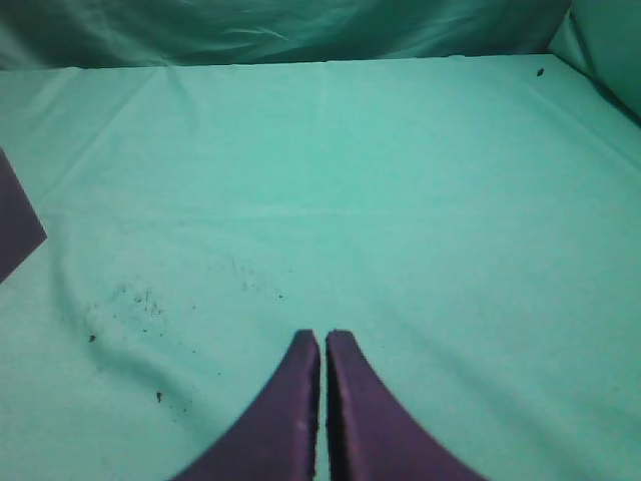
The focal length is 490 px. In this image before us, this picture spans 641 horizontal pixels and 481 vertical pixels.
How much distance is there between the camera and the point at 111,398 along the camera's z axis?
0.26m

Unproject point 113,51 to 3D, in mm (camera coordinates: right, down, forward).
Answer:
(-302, -247, 717)

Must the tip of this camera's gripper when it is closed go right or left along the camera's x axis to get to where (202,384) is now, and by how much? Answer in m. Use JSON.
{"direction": "left", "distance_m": 0.063}

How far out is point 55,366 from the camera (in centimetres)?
28.0

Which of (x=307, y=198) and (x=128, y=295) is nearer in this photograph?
(x=128, y=295)

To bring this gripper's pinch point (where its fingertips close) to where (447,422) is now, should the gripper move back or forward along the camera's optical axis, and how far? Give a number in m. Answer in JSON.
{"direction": "forward", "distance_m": 0.118}

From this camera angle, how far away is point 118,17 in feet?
2.25

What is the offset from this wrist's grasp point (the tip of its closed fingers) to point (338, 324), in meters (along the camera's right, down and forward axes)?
(0.010, 0.035, 0.170)

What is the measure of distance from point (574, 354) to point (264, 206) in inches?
9.33

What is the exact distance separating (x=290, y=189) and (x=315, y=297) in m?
0.13

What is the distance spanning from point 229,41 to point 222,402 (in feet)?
1.84

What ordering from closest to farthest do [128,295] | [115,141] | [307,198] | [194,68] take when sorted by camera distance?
1. [128,295]
2. [307,198]
3. [115,141]
4. [194,68]

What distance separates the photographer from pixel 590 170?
1.353 ft

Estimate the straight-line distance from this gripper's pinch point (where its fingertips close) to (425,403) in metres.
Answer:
0.15

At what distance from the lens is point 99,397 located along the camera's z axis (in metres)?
0.26

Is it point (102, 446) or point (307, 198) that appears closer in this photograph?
point (102, 446)

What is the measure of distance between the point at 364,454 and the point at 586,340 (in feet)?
0.82

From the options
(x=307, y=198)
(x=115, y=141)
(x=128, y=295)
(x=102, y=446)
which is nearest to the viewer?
(x=102, y=446)

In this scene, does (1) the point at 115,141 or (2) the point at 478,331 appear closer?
(2) the point at 478,331

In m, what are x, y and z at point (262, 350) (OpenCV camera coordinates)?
(-0.034, 0.073, 0.280)

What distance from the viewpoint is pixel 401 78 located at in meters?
0.59

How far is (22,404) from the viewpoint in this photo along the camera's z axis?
0.26 metres

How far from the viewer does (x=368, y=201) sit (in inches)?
15.45

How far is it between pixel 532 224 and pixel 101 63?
0.65 metres

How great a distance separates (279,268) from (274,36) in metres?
0.45

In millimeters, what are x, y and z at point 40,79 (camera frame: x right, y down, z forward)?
(-387, -196, 679)

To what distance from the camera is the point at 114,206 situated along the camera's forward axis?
16.06 inches
